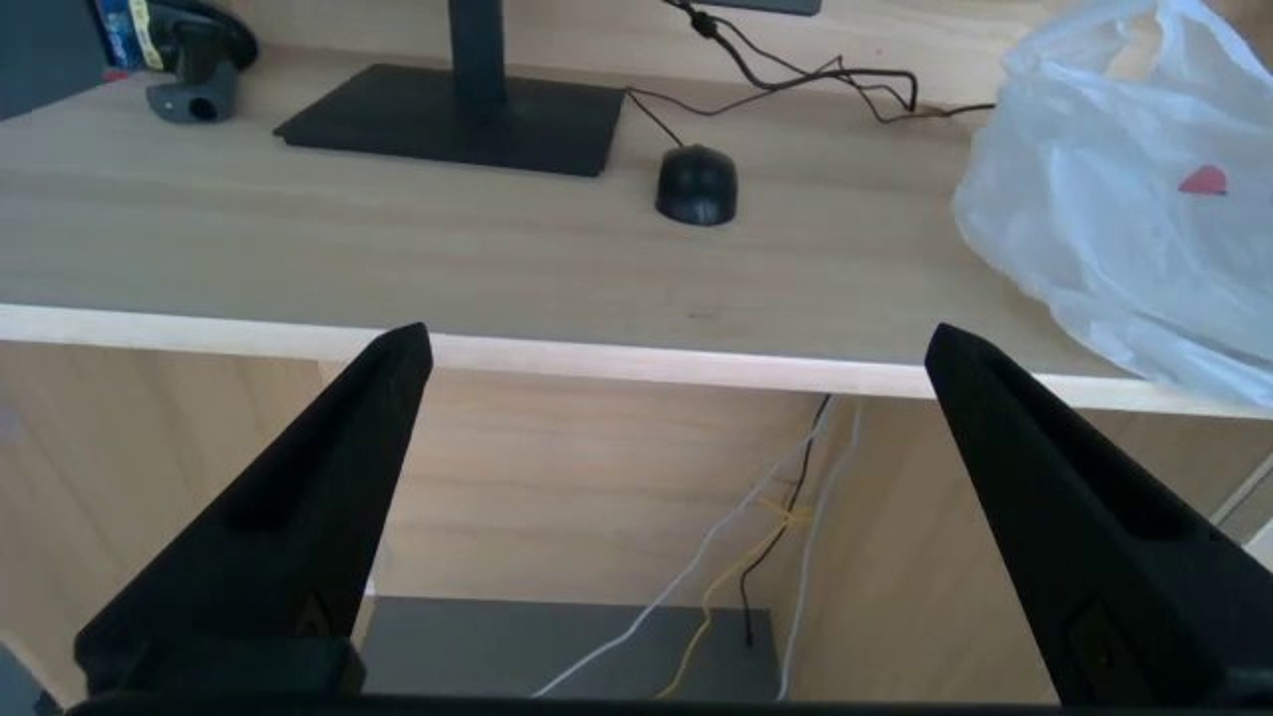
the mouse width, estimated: 4.9 cm.
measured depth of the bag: 28.7 cm.
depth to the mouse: 38.9 cm.
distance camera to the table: 27.0 cm.
